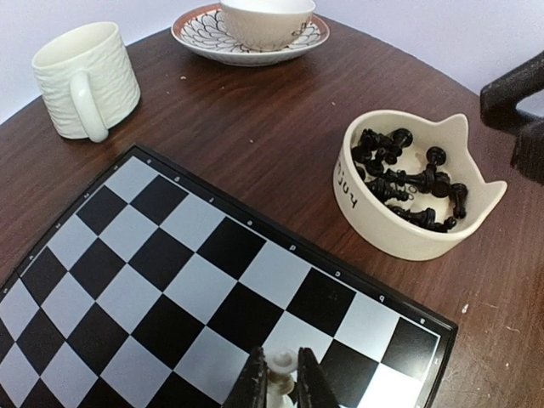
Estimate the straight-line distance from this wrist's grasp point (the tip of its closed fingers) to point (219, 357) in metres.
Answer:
0.059

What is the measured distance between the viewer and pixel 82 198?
0.586 feet

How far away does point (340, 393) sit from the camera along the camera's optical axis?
130mm

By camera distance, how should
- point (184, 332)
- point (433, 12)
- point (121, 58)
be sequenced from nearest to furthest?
1. point (184, 332)
2. point (121, 58)
3. point (433, 12)

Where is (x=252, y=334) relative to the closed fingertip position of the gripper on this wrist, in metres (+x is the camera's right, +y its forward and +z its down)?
(-0.016, 0.052, 0.013)

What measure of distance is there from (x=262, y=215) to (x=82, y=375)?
151 millimetres

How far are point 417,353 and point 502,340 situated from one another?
9.7 cm

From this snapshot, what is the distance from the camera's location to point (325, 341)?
0.146 m

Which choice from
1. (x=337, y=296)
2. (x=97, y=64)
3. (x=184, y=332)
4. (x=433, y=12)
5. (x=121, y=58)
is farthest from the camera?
(x=433, y=12)

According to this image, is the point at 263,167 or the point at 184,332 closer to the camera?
the point at 184,332

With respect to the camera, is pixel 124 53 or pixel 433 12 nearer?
pixel 124 53

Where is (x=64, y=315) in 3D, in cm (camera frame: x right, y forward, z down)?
(-13.2, 13.3, 6.3)

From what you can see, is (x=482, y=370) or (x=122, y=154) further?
(x=122, y=154)

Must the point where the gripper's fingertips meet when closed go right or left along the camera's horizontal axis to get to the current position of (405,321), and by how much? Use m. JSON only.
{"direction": "right", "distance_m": 0.075}

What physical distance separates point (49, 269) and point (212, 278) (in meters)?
0.116

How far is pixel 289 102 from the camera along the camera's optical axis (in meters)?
0.280

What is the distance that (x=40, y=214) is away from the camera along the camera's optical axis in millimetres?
184

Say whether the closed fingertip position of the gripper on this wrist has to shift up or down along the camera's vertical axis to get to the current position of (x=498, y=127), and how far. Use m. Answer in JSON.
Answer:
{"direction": "up", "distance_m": 0.086}

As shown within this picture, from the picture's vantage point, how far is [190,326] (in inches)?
5.63

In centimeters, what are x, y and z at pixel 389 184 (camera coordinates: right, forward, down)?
(8.1, 20.1, -2.1)

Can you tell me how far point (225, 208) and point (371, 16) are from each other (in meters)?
0.461

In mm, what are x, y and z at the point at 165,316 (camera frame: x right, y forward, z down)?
(-64, 144, 58)

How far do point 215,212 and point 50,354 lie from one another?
0.143 metres

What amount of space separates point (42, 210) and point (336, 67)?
14.31 inches

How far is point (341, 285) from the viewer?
0.540ft

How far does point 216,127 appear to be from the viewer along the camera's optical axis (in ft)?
0.821

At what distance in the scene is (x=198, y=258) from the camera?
0.541 ft
